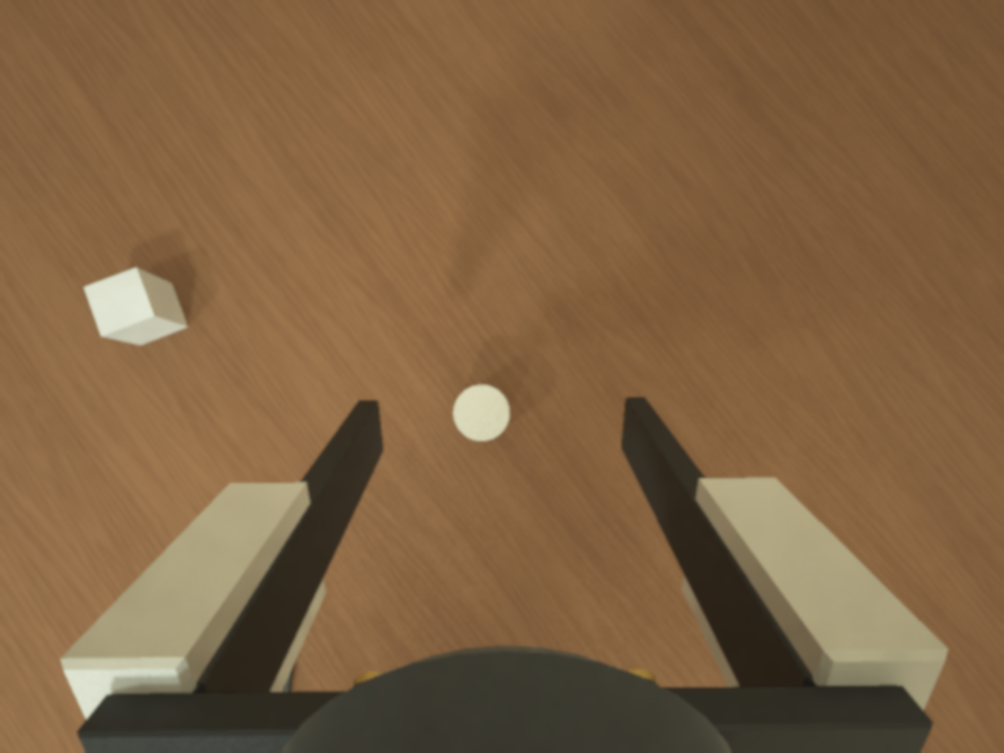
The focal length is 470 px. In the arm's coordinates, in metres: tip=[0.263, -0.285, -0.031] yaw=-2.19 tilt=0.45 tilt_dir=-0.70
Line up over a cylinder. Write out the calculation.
Cylinder: at (480, 413)
Spot straight below the gripper: (498, 423)
Gap right in the picture: about -0.008 m
Gap up in the picture: about 0.005 m
Picture right, in the arm's axes = (cos(yaw), sin(yaw)) = (cos(-2.19), sin(-2.19)) = (-0.580, -0.814)
Picture up, in the arm's axes = (-sin(yaw), cos(yaw)) = (0.814, -0.580)
Move = gap right * picture right + gap up * picture up = -0.008 * (-0.580, -0.814) + 0.005 * (0.814, -0.580) = (0.009, 0.004) m
Goal = tip + move = (0.263, -0.285) + (0.009, 0.004) = (0.272, -0.281) m
Length of the move = sqrt(0.009^2 + 0.004^2) = 0.010 m
Lined up already (within 0.02 m)? 0.010 < 0.02, so yes
